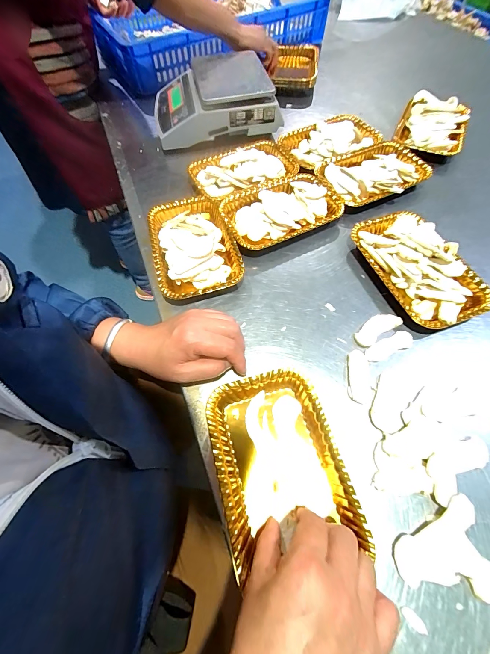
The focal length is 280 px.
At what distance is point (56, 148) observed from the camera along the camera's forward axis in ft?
2.06

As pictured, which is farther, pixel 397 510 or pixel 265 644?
pixel 397 510

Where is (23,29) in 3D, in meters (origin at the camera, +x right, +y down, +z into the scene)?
(-0.425, -0.573, 0.481)

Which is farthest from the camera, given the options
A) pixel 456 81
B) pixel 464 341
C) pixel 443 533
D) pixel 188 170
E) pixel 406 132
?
pixel 456 81

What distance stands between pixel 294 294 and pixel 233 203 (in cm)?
19.2

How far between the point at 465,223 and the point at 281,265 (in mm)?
335

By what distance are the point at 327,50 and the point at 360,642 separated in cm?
163.3

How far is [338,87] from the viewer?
679 mm

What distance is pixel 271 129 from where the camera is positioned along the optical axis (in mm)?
536

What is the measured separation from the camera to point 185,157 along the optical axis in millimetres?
526

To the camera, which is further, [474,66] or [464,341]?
[474,66]

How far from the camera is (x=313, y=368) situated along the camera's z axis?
35.6cm

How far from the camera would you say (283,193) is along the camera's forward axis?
0.47 metres

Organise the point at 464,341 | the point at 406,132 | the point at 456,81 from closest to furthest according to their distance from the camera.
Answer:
the point at 464,341 < the point at 406,132 < the point at 456,81

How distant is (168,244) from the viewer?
407 mm

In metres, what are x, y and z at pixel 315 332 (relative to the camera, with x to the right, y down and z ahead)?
(0.091, 0.002, 0.376)

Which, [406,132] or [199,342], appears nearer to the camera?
[199,342]

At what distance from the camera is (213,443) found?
11.97 inches

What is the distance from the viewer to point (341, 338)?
37.0 cm

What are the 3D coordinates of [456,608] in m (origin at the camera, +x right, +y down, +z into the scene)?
(0.180, 0.237, 0.269)

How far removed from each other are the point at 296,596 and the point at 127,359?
250 millimetres

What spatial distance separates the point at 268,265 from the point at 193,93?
15.20 inches

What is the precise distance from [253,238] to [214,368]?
0.740 feet
